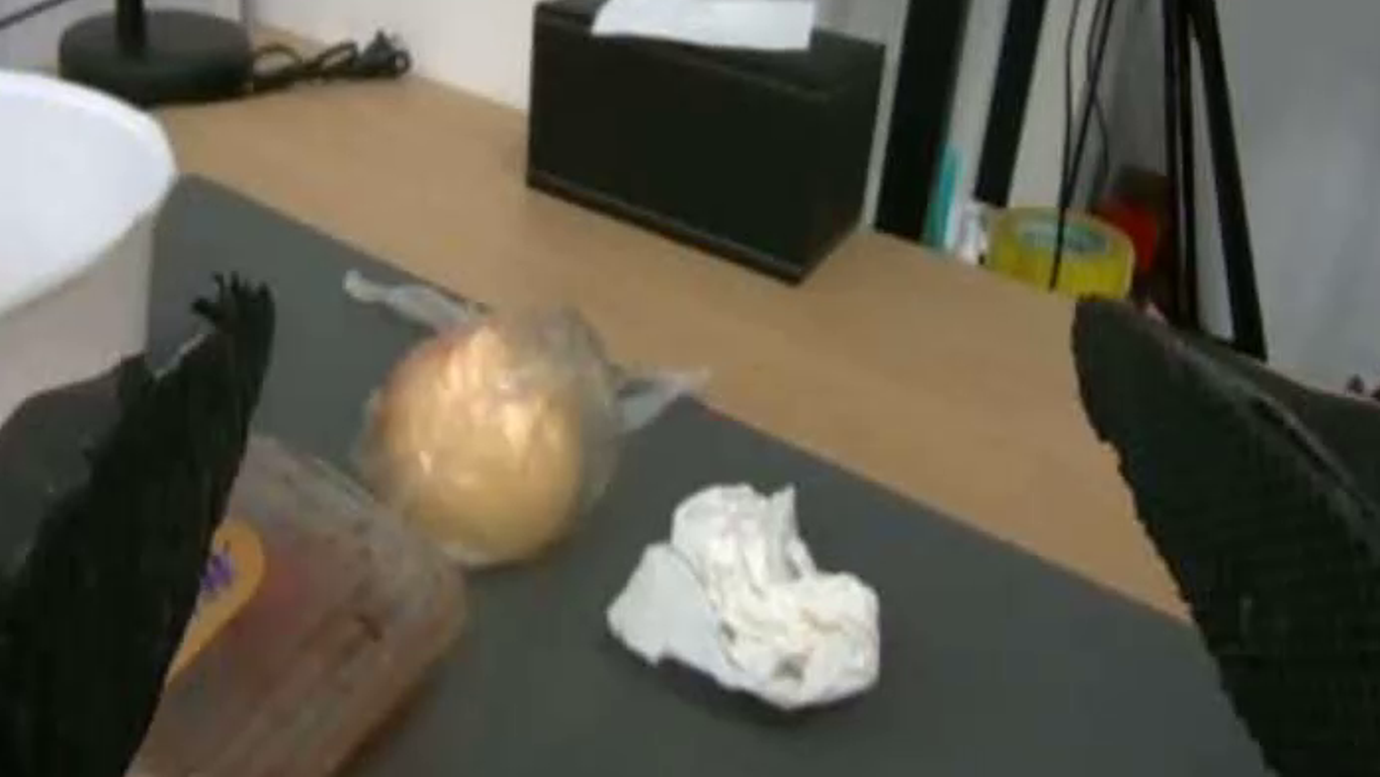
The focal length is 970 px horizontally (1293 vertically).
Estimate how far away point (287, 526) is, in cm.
32.1
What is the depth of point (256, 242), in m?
0.543
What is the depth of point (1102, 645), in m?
0.335
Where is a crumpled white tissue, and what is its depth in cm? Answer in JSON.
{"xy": [748, 594], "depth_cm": 32.1}
